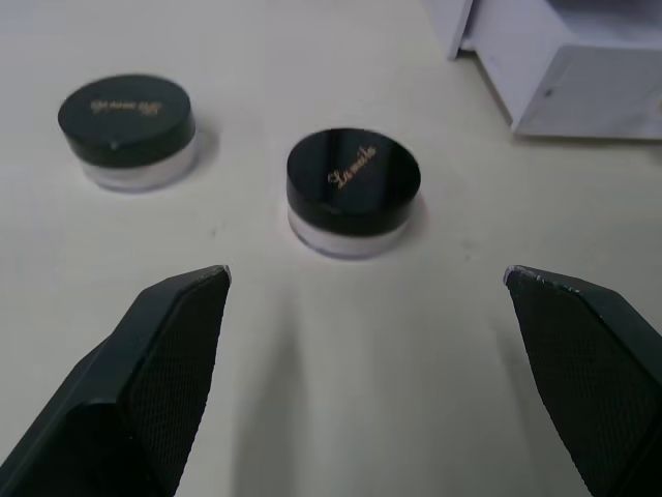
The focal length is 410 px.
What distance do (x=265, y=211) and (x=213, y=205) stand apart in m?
0.024

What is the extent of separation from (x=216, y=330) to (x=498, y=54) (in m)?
0.216

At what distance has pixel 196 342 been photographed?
0.254 feet

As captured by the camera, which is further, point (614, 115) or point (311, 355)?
point (614, 115)

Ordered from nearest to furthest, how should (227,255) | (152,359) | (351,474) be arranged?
1. (152,359)
2. (351,474)
3. (227,255)

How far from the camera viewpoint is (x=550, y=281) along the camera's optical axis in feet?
0.273

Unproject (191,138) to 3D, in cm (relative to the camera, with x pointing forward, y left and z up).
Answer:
(18.8, 6.4, 5.0)

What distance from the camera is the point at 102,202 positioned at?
0.600 ft

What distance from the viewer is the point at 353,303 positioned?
155 mm

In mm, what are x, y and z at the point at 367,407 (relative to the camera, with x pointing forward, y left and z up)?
(130, -12, -52)

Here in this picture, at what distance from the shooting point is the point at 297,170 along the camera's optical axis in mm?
162

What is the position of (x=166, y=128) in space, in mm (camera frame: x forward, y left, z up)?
(172, 69, 50)

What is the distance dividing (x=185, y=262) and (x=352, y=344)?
2.90 inches

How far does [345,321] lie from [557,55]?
14.7 centimetres

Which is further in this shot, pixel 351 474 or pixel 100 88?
pixel 100 88

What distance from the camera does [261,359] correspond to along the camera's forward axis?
138 millimetres

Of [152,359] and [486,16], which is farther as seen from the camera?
[486,16]

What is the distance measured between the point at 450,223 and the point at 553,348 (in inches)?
4.21

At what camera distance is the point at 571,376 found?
7.5 centimetres

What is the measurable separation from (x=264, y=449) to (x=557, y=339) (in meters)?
0.088

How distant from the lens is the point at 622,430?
0.202 ft

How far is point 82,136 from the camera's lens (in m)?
0.165

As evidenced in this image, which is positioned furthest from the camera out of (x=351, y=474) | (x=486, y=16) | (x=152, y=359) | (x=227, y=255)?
(x=486, y=16)
